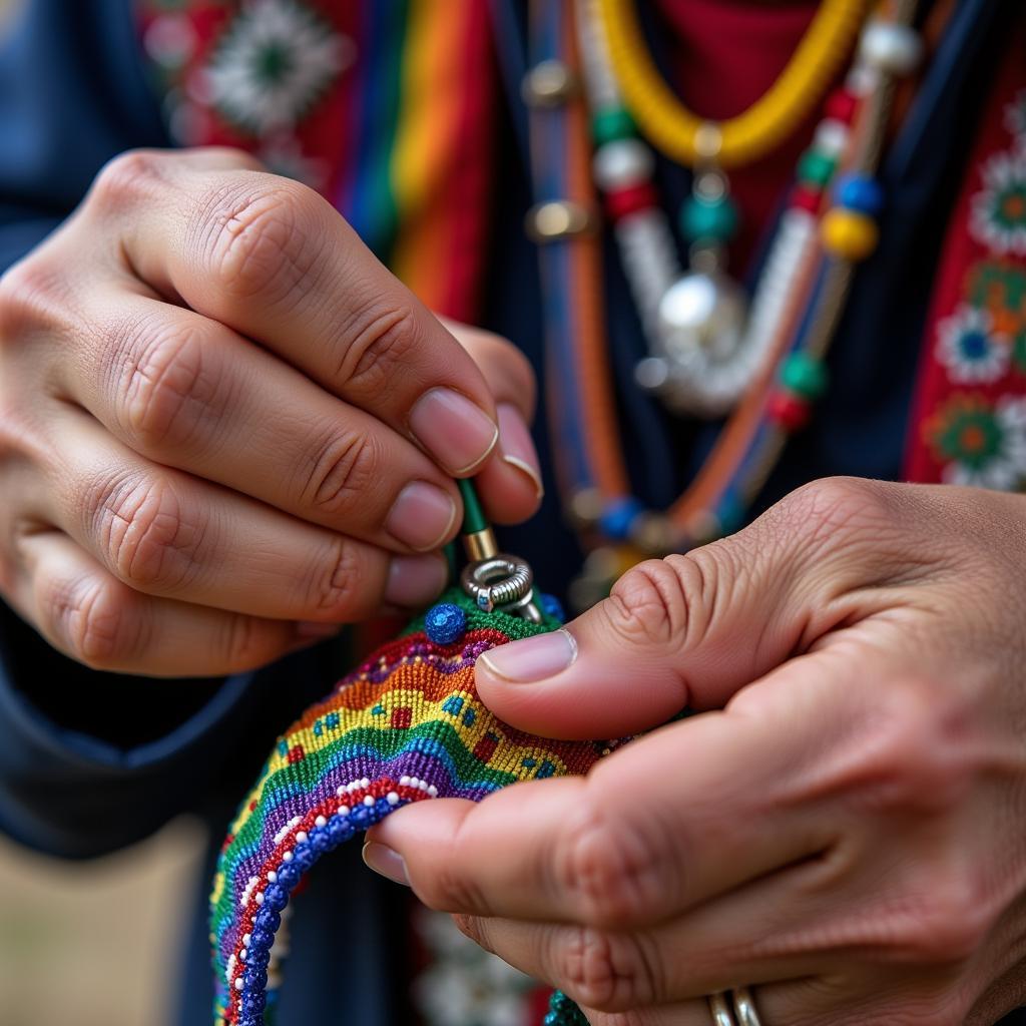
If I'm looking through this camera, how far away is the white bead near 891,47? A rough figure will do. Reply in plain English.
Measured from the camera, the white bead near 891,47 is 314 millimeters away.
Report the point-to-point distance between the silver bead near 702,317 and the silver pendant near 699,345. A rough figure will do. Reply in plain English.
From the silver bead near 702,317 to the silver pendant near 699,345 it is 6 millimeters.
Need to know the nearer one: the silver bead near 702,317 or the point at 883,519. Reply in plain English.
Comparing the silver bead near 702,317 with the point at 883,519, the nearer to the camera is the point at 883,519.
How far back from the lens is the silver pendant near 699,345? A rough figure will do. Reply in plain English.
Measured from the camera, the silver pendant near 699,345 is 332 millimeters away.
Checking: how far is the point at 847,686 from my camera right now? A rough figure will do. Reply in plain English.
The distance between the lens and the point at 847,686 is 219 millimeters.
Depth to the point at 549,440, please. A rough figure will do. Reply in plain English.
The point at 549,440 appears at a camera distance of 355 millimeters.
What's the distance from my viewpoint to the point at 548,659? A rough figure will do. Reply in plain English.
The distance between the camera and the point at 548,659 comes out to 235 millimeters.
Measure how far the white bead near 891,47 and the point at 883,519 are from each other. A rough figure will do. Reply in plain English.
The white bead near 891,47 and the point at 883,519 are 124 millimeters apart.
